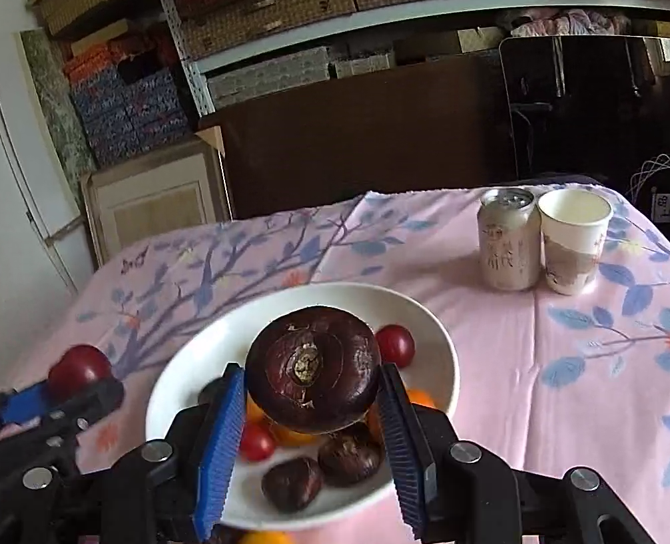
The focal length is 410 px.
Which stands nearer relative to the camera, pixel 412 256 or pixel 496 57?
pixel 412 256

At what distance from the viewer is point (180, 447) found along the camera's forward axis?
0.268 feet

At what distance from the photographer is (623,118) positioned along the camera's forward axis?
0.829 meters

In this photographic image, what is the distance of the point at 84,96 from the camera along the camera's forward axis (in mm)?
1301

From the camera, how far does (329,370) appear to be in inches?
4.58

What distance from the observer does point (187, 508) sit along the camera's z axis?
6.5 cm

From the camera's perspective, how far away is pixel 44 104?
1.189 metres

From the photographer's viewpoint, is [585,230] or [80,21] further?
[80,21]

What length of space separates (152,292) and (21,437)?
0.458 m

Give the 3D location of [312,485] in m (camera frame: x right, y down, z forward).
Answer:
(-0.013, 0.132, 0.230)

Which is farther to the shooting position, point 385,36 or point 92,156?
point 92,156

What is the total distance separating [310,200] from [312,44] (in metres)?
0.487

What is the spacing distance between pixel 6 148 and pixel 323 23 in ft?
3.802

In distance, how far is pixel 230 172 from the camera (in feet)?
4.119

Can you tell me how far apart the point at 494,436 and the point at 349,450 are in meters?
0.104

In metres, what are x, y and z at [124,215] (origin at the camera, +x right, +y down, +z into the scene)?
(-0.760, -0.207, 1.346)

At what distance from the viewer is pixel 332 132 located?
1.136 meters
